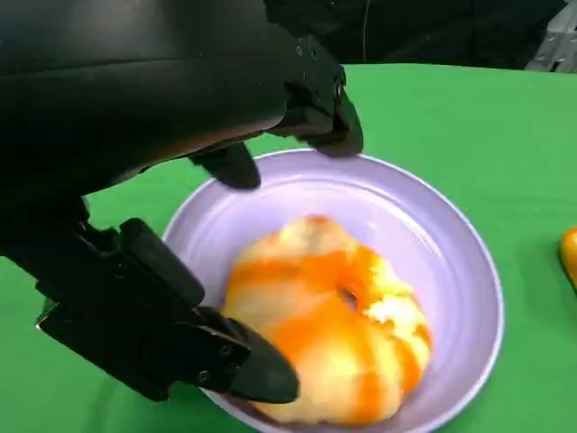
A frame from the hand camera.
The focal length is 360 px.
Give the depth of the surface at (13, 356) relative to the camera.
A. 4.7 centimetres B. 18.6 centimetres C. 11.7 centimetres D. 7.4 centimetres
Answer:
B.
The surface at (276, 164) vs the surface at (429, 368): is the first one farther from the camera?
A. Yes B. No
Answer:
A.
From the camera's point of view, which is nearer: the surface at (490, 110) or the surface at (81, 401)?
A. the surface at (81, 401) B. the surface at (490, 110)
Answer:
A.
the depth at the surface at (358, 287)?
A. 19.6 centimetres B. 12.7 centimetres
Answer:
A.
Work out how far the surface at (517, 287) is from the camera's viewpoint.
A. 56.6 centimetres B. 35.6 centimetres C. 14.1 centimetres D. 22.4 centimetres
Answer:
D.
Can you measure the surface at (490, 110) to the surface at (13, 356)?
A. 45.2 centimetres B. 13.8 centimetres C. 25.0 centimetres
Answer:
A.
